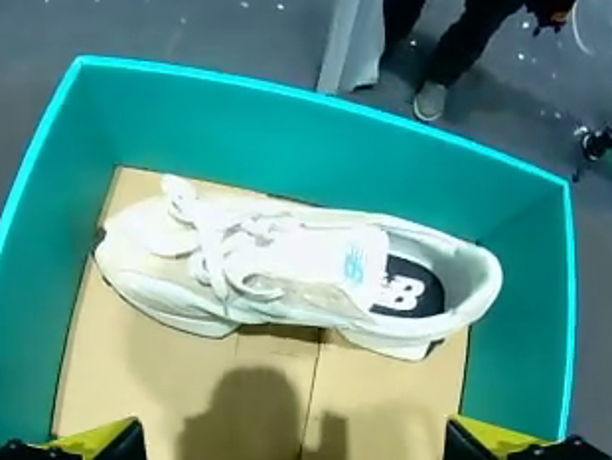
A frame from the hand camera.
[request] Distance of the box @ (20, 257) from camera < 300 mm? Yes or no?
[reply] yes
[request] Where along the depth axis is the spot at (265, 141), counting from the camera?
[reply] approx. 302 mm
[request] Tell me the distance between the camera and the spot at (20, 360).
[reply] approx. 221 mm
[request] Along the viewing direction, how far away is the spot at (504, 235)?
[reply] approx. 349 mm
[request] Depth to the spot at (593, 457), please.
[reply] approx. 64 mm
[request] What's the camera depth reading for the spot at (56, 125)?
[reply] approx. 227 mm
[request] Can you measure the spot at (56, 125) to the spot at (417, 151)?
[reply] approx. 242 mm
